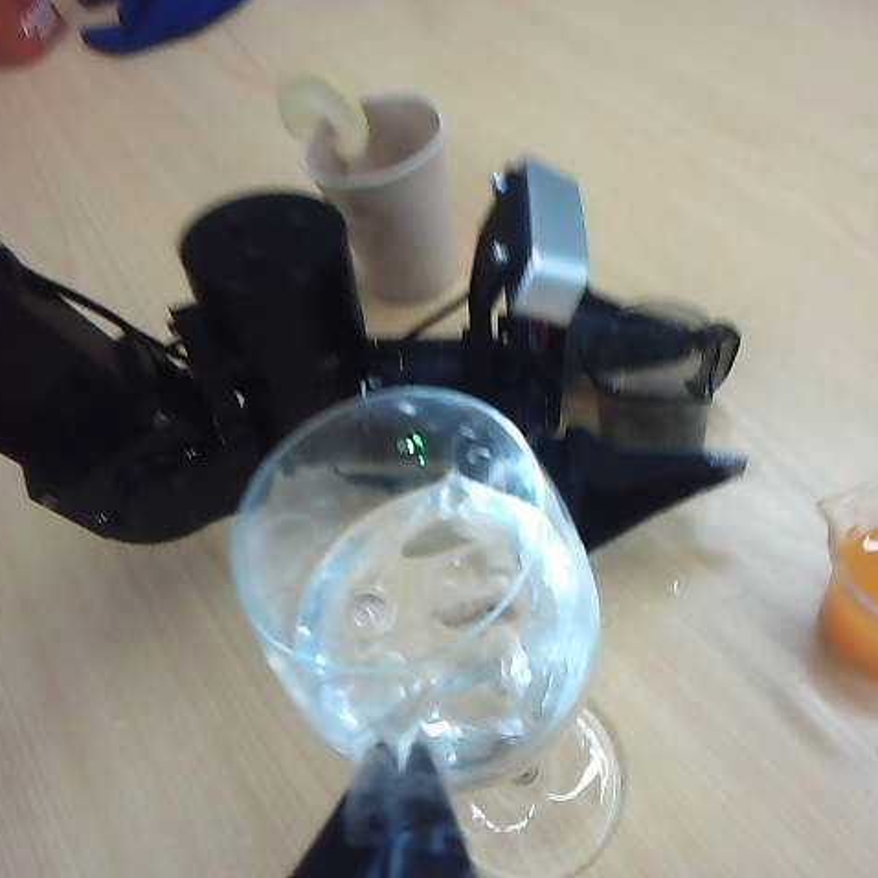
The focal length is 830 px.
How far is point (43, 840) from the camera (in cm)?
34.4
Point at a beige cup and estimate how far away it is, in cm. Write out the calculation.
Location: (392, 193)
Opposite edges: (367, 97), (391, 299)
Apparent size = √((391 - 367)² + (299 - 97)²) = 203 px
Real size ≈ 10.8 cm
Depth = focal length · real size / apparent size = 830 · 10.8 / 203 = 44.2 cm
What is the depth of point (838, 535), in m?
0.322
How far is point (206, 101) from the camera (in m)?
0.668
